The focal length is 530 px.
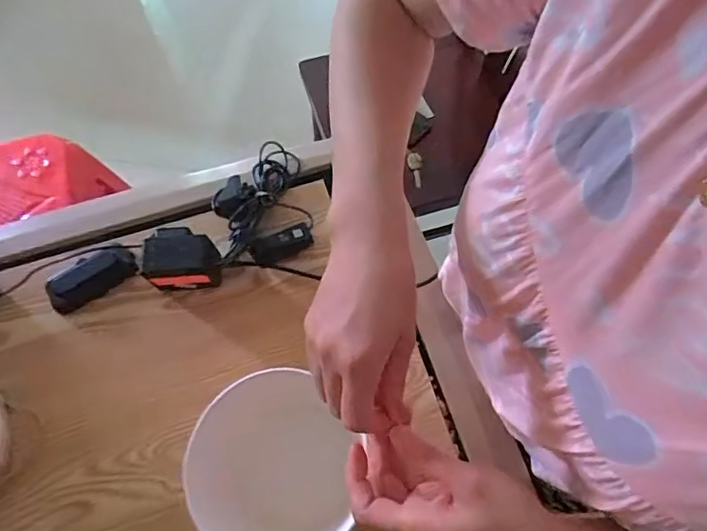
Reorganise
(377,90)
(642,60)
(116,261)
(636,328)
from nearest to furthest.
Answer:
(642,60) → (636,328) → (377,90) → (116,261)

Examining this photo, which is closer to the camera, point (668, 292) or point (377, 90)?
point (668, 292)

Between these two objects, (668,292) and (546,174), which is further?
(546,174)

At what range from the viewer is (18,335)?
2.147 ft

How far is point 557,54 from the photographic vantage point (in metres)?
0.257

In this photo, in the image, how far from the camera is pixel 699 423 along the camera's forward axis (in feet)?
0.784

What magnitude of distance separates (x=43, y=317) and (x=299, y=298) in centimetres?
31.9

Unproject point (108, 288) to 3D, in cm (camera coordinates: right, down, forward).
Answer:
(-31.1, 2.9, 67.1)

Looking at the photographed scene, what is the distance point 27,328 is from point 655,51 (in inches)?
27.83

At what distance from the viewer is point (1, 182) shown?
952mm

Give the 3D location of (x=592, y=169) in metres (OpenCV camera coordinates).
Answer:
(0.115, -0.046, 0.255)

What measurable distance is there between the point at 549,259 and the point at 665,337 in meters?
0.067

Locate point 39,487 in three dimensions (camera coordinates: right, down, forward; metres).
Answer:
(-0.346, 0.245, 0.583)

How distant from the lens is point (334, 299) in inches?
12.88

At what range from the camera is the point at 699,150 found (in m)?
0.216

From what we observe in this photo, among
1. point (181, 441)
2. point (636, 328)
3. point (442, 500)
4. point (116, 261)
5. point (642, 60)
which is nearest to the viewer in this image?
point (642, 60)

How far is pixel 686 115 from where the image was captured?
8.54 inches

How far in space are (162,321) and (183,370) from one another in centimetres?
6.7

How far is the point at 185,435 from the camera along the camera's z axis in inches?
23.72

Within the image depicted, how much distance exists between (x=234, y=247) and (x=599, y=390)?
47.3 cm

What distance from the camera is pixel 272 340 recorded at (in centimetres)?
64.8

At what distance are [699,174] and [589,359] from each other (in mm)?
109

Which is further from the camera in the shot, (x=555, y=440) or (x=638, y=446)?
(x=555, y=440)
